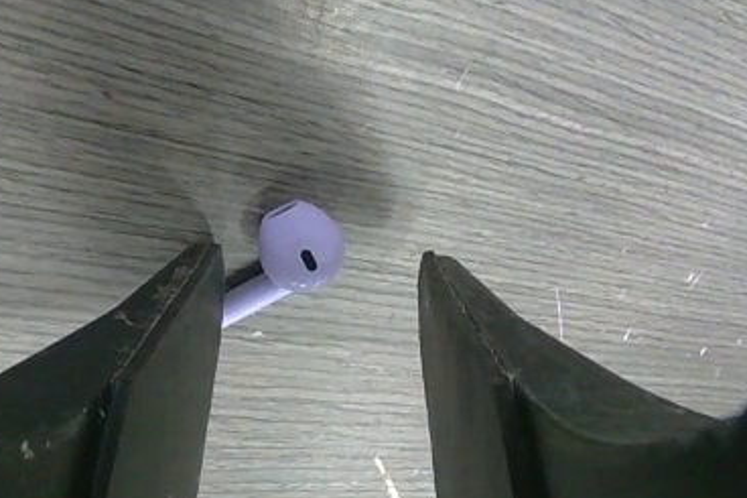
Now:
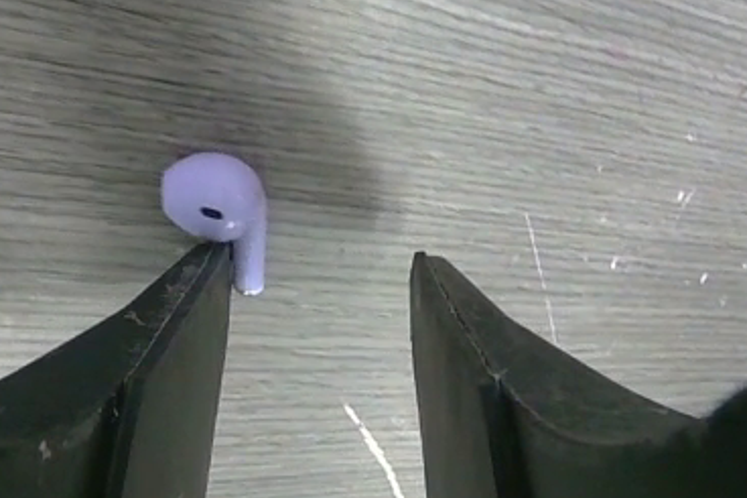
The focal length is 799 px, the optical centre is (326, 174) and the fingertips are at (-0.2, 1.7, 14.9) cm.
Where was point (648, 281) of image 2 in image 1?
[654, 352]
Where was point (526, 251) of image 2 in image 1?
[552, 321]
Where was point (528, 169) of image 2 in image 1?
[563, 249]
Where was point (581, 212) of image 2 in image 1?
[604, 288]
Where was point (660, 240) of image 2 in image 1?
[669, 316]
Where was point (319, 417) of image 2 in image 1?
[350, 467]
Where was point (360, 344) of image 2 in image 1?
[395, 401]
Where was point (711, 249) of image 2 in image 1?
[712, 325]
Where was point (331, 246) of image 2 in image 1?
[385, 311]
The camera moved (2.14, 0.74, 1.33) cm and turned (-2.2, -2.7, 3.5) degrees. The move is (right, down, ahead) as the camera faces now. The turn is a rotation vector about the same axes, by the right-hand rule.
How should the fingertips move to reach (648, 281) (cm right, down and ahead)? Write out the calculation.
Same point in image 1: (654, 352)
Lens distortion: small
With the camera's turn undone = (654, 352) rotated by (2.2, 2.7, -3.5) degrees = (706, 302)
Shift in x = 706 - 648 = 58 px
Pixels from centre = 706 - 326 = 380 px
Depth = (focal length * move right - pixels from centre * move ahead) / shift = (799 * 2.14 - 380 * 1.33) / 58 = (1709.86 - 505.4) / 58 = 1204.46 / 58 = 20.8 cm
Right of the camera = (x - centre x) * depth / focal length = (648 - 326) * 20.8 / 799 = 8.4 cm
Down from the camera = (y - centre y) * depth / focal length = (281 - 174) * 20.8 / 799 = 2.8 cm
Offset = (right, down, depth) - fingertips = (8.4, 2.8, 20.8) - (-0.2, 1.7, 14.9) = (8.6, 1.1, 5.9) cm
If I closed now, would that point be between the fingertips? no
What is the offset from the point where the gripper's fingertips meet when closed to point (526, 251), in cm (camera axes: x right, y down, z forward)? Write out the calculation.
Same point in image 1: (552, 321)
Lens distortion: small
With the camera's turn undone = (552, 321) rotated by (2.2, 2.7, -3.5) degrees = (599, 276)
Shift in x = 599 - 526 = 73 px
Pixels from centre = 599 - 326 = 273 px
Depth = (focal length * move right - pixels from centre * move ahead) / shift = (799 * 2.14 - 273 * 1.33) / 73 = (1709.86 - 363.09) / 73 = 1346.77 / 73 = 18.4 cm
Right of the camera = (x - centre x) * depth / focal length = (526 - 326) * 18.4 / 799 = 4.6 cm
Down from the camera = (y - centre y) * depth / focal length = (251 - 174) * 18.4 / 799 = 1.8 cm
Offset = (right, down, depth) - fingertips = (4.6, 1.8, 18.4) - (-0.2, 1.7, 14.9) = (4.8, 0.1, 3.5) cm
If I closed now, would that point be between the fingertips? no
